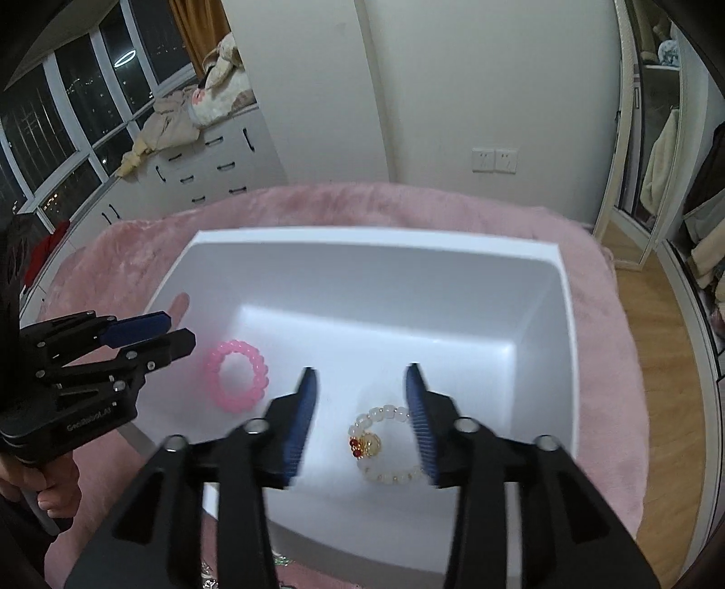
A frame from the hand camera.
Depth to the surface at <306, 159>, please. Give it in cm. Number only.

86.9

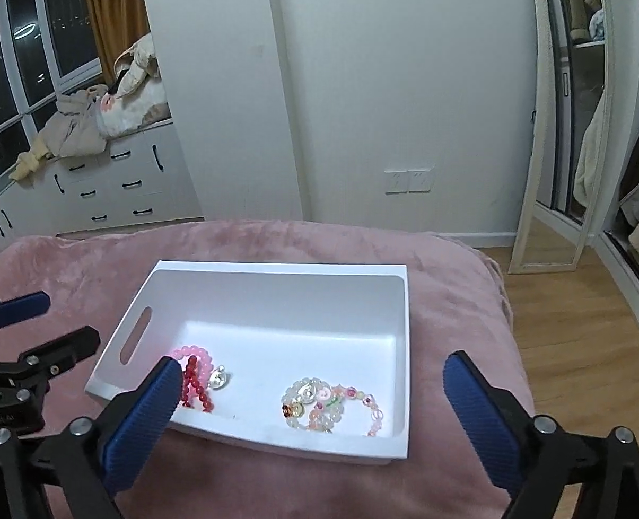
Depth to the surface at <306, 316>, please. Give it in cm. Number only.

36.4

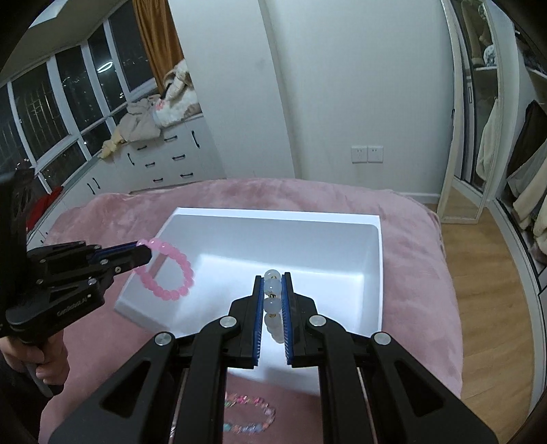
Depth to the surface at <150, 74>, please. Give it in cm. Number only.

143.9

